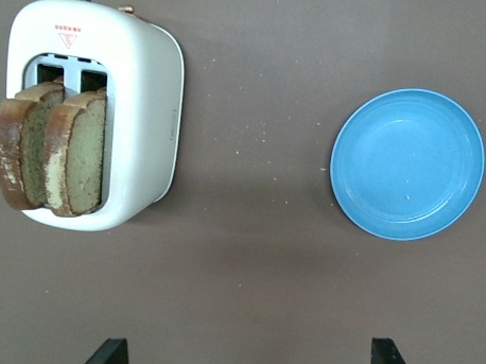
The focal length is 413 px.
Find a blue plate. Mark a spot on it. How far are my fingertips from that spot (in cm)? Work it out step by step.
Where the fingertips would meet: at (251, 347), depth ≈ 16.4 cm
Blue plate: at (408, 165), depth ≈ 54.6 cm
Ahead = object depth - fingertip depth = 54.6 - 16.4 = 38.2 cm
Right of the fingertips ≈ 18.5 cm
Down from the fingertips ≈ -9.7 cm
Straight-line distance = √(ahead² + right² + down²) = √(38.2² + 18.5² + (-9.7)²) = 43.5 cm
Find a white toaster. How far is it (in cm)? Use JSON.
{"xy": [147, 112], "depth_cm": 41.0}
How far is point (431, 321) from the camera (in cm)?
60.2
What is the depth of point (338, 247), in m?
0.581
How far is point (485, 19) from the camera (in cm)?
50.8
